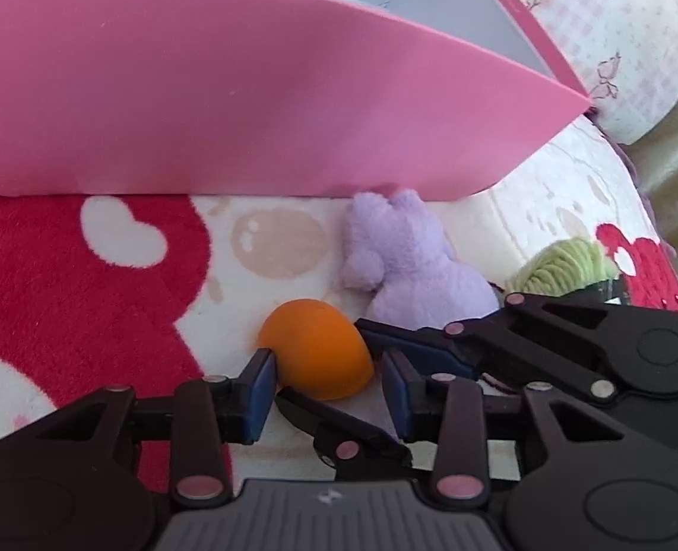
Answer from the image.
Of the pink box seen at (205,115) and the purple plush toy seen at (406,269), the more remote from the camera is the purple plush toy.
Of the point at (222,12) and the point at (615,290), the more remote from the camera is the point at (615,290).
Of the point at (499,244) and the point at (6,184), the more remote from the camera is the point at (499,244).
